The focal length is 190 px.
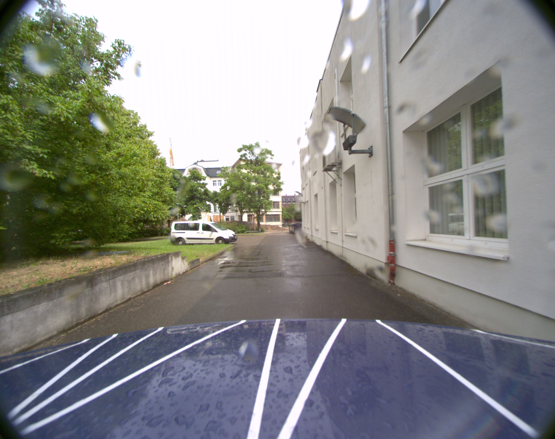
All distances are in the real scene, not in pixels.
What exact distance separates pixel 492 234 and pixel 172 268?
718cm

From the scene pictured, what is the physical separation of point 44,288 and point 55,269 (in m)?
1.96

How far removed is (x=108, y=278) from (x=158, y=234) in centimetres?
2806

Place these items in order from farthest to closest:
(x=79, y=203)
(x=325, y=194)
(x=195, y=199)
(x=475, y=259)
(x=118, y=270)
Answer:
(x=195, y=199)
(x=325, y=194)
(x=79, y=203)
(x=118, y=270)
(x=475, y=259)

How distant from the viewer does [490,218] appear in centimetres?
298

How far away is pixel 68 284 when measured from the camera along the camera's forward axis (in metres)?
3.23

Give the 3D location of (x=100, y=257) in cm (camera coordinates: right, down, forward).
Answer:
(-573, 115, 627)

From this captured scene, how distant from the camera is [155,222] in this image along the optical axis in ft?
65.7

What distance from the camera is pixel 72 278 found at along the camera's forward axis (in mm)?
3661

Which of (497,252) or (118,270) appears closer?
(497,252)

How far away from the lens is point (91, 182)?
5.98 meters

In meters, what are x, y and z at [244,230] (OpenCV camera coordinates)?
(-5.27, 1.39, 30.45)

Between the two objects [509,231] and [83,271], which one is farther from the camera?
[83,271]

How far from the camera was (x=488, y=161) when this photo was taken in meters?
2.98

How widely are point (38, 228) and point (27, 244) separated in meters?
0.51

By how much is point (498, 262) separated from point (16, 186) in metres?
8.35

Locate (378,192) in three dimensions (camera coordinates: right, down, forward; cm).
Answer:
(240, -70, 466)

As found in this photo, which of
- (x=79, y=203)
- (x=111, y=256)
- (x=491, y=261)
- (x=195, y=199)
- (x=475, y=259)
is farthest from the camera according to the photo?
(x=195, y=199)

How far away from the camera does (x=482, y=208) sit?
310 cm

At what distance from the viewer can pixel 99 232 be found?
22.4 feet

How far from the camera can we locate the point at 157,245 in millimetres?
15258

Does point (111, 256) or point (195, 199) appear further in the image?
point (195, 199)

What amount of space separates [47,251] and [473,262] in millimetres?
10053
